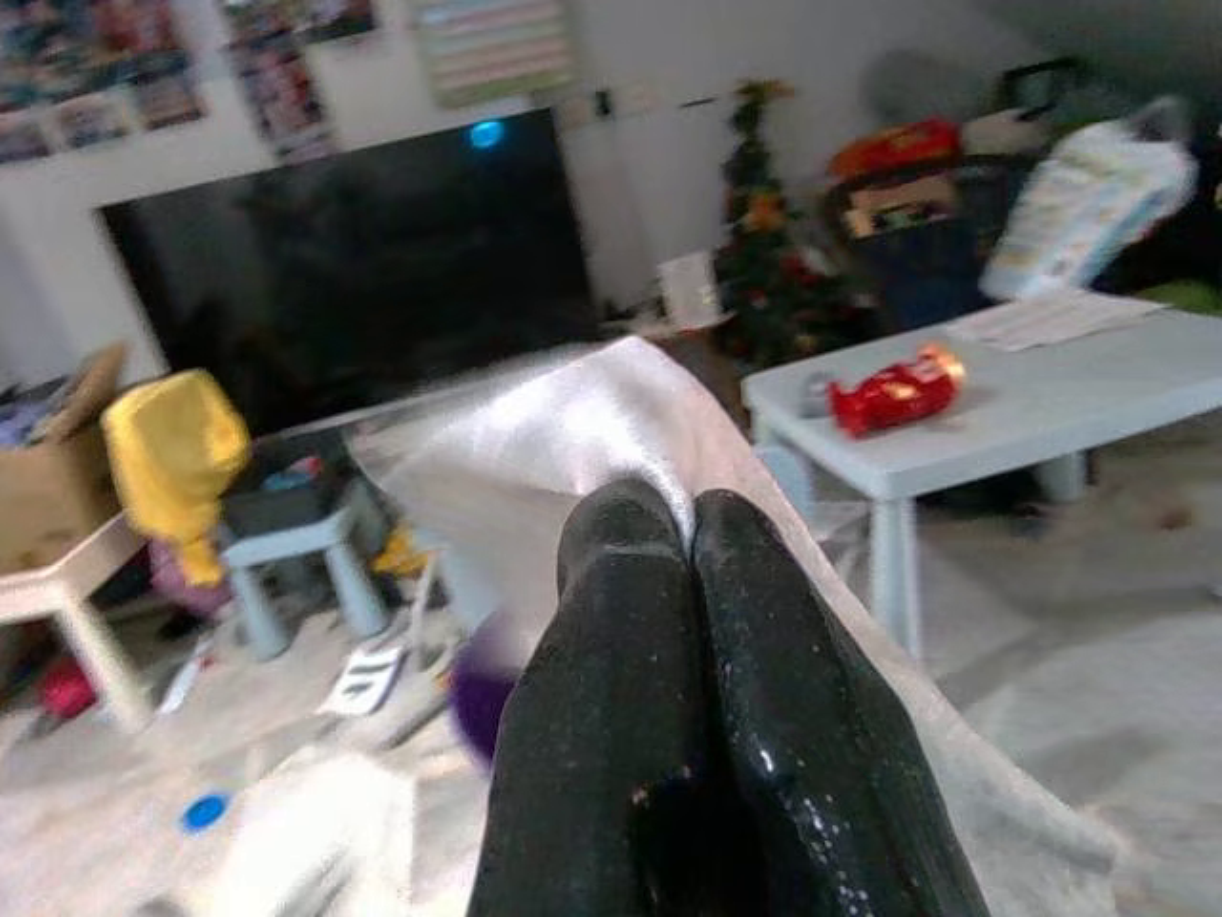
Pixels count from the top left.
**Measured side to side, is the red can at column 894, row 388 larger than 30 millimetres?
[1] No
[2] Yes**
2

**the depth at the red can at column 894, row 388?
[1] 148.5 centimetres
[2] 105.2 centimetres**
2

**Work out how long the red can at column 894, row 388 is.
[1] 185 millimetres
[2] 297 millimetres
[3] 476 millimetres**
1

